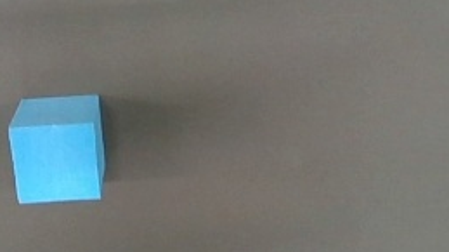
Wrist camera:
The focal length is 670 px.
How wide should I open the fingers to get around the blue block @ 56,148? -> ~6.7 cm
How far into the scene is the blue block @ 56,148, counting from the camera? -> ~48.1 cm
